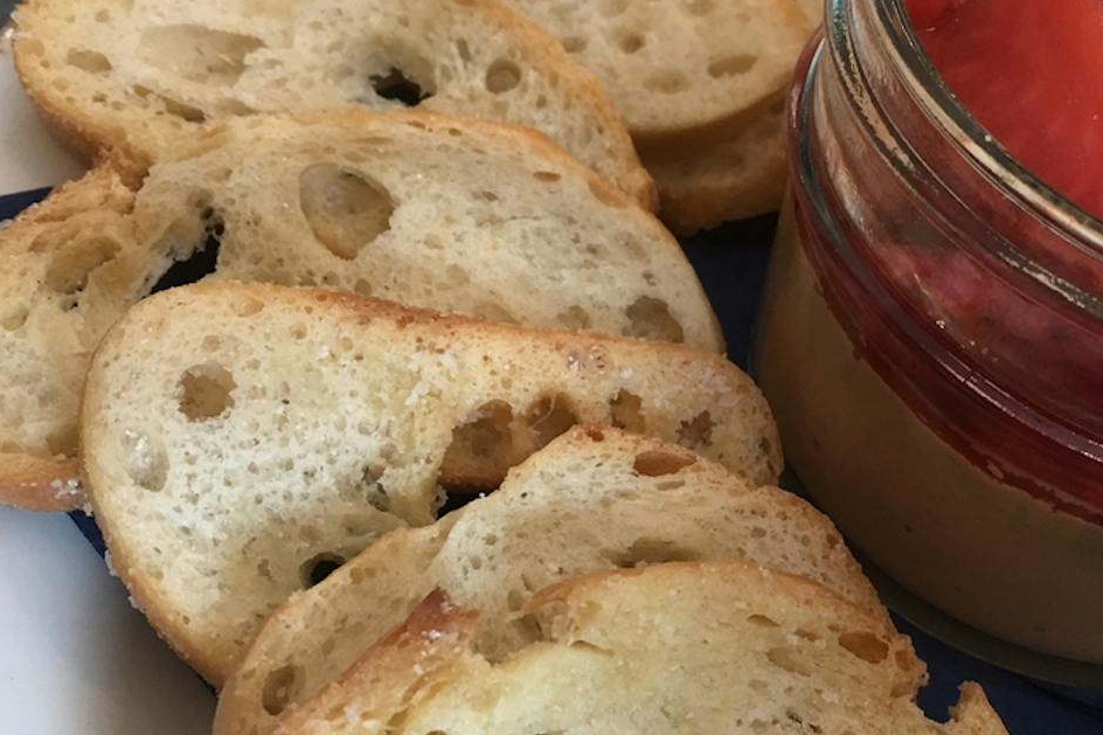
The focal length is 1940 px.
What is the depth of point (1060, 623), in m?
0.174
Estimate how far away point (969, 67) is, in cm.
16.2
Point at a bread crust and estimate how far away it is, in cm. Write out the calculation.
Position in the image: (342, 432)
Endpoints: (90, 478), (730, 367)
Size in the image = √((730 - 90)² + (478 - 367)²) = 650 px
Actual size ≈ 5.5 cm
Depth = focal length · actual size / size in the image = 1940 · 5.5 / 650 = 16.4 cm
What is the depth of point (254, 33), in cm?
19.1
